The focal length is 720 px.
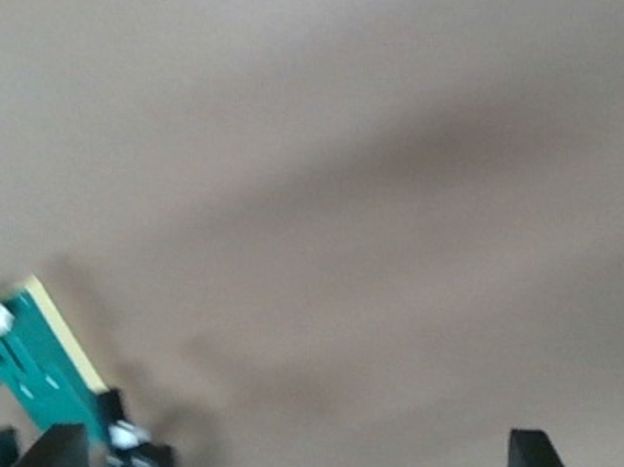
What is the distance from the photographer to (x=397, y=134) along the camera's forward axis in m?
0.432

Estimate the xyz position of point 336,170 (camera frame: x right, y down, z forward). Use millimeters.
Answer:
(15, -40, 446)

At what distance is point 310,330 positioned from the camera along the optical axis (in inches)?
19.41

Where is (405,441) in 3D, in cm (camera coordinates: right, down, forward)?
(6.7, 14.7, 51.8)

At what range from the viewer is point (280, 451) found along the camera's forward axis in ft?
1.759

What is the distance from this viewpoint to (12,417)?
0.557 meters

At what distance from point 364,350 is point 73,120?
9.51 inches

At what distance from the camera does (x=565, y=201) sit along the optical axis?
1.425 ft

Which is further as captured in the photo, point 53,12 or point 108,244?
point 108,244

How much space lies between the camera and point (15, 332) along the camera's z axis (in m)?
0.475

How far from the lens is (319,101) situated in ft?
1.415

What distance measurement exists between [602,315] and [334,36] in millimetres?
247

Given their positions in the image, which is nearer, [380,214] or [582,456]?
[380,214]

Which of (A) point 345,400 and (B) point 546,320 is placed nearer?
(B) point 546,320

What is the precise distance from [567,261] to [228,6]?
0.856 feet

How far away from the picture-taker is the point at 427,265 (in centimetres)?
46.3

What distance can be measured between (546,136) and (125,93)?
0.257m
